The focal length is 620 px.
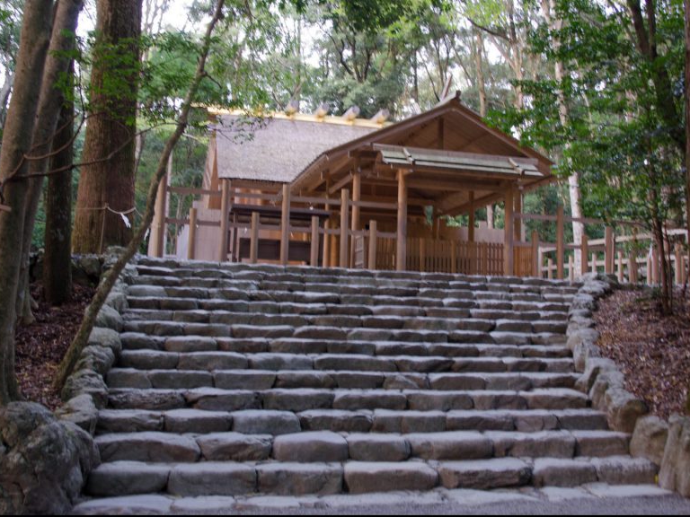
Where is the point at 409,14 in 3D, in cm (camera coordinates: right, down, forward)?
(116, -440, 1125)

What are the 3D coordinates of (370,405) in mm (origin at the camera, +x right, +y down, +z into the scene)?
(259, 1482, 6288)

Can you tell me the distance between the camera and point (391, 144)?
13589 mm

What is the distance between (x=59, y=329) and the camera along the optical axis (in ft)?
25.1

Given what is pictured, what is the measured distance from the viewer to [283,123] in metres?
20.6

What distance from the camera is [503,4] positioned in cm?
2098

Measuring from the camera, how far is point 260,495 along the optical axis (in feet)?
15.7

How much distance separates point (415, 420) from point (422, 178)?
8598 millimetres

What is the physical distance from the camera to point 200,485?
478 centimetres

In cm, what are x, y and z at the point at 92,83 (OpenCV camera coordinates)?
(-313, -217, 776)

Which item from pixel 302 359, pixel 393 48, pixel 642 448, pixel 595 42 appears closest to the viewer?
pixel 642 448

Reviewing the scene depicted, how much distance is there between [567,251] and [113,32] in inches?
889

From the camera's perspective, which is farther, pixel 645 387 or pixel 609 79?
pixel 609 79

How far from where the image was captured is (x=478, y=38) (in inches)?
962

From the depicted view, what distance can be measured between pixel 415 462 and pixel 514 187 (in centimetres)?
973

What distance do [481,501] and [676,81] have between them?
6229 millimetres

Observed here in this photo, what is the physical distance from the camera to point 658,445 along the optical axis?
5.67 metres

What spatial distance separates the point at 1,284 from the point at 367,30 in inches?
304

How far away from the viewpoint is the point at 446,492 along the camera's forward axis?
502cm

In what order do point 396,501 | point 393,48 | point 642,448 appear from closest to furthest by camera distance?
1. point 396,501
2. point 642,448
3. point 393,48

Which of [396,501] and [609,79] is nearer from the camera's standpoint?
[396,501]

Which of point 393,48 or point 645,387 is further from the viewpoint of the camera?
point 393,48

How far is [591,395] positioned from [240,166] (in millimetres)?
12686
